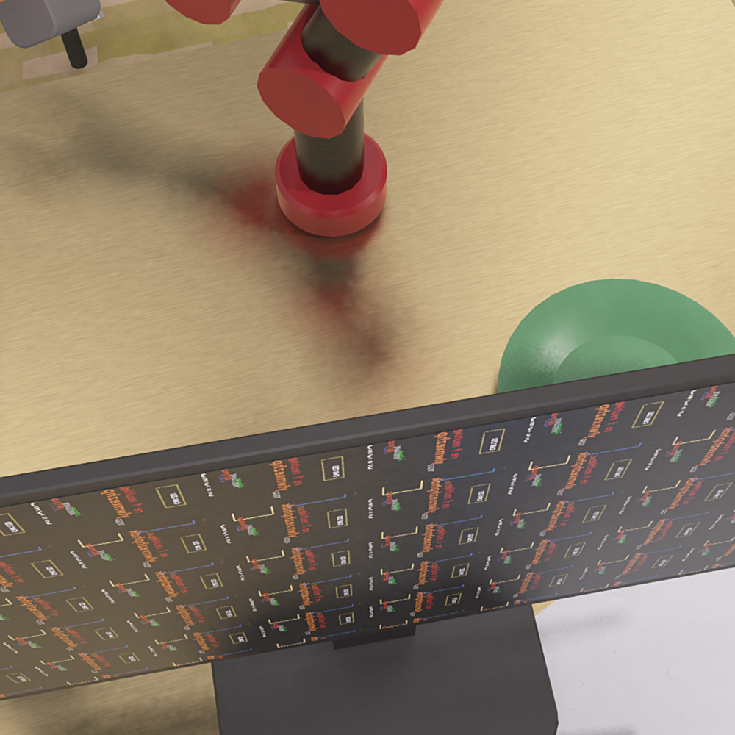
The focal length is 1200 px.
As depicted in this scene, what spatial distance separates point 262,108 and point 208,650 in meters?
0.489

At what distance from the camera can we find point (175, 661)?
0.702 m

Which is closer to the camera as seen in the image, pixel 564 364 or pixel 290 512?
pixel 290 512

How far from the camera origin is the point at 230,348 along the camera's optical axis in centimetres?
90.6

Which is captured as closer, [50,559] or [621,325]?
[50,559]

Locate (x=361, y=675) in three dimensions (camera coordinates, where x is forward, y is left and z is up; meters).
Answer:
(0.793, 0.004, -0.204)

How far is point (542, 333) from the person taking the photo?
89.5cm

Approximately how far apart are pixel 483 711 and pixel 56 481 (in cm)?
44.3

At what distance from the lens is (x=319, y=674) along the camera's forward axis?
794 mm

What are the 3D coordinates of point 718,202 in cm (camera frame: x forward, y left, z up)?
(95.9, -28.1, 13.2)

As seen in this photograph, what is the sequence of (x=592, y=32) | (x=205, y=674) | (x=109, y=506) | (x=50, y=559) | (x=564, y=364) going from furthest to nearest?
(x=592, y=32) → (x=564, y=364) → (x=205, y=674) → (x=50, y=559) → (x=109, y=506)

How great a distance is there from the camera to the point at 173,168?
975 mm

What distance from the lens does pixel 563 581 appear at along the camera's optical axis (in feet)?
2.286

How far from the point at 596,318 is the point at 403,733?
1.108 feet

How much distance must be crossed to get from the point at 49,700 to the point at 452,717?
10.54 inches

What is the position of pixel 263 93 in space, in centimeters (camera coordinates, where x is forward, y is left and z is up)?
(81.9, 7.1, 18.7)

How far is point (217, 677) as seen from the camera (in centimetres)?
79.3

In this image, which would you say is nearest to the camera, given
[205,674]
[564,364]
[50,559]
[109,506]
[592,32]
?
[109,506]

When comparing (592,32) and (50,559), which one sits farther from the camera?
(592,32)

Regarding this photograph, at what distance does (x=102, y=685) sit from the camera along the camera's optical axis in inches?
31.55

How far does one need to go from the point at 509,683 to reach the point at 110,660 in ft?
0.885

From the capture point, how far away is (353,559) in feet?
1.888

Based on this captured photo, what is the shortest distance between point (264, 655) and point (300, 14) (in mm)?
434
